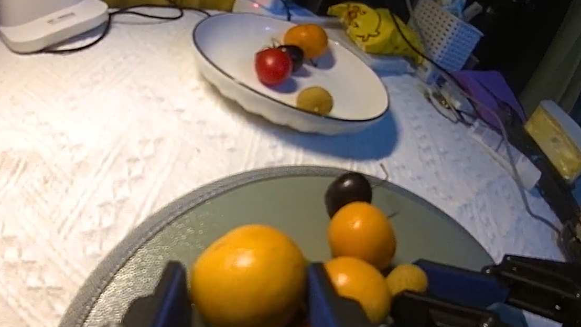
How far is it from the red cherry tomato at (x=272, y=64) over to the plate at (x=226, y=40)?
1. 7 centimeters
2. 3 centimeters
1
the small yellow fruit at (x=249, y=277) how wide
1. 2 centimeters
2. 4 centimeters
3. 1 centimeter
2
Let me know the depth of the red cherry tomato at (x=272, y=64).
1. 41 centimeters
2. 23 centimeters
2
What's the distance to the small yellow fruit at (x=249, y=277) from the camera position?
1. 6 centimeters
2. 15 centimeters
3. 10 centimeters
3
